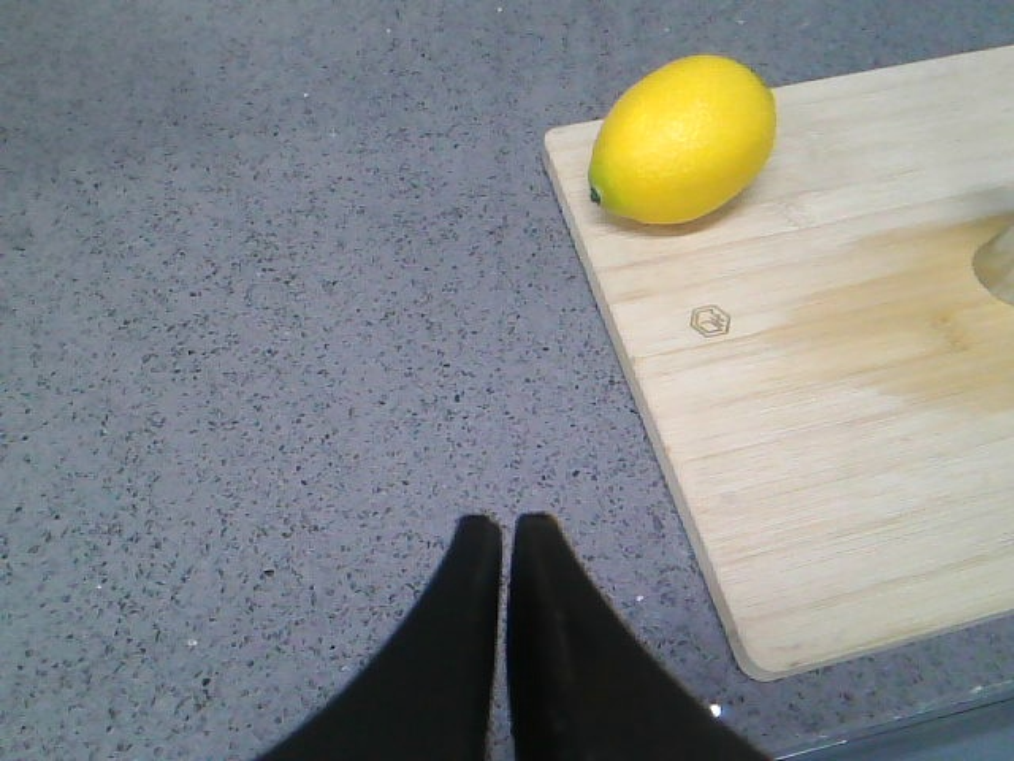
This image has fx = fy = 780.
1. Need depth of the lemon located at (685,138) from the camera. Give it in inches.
About 12.5 inches
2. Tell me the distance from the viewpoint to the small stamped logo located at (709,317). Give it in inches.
About 13.1 inches
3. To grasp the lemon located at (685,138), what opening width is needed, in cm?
About 8.1 centimetres
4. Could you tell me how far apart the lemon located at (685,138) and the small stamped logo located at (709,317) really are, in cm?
About 7.5 centimetres
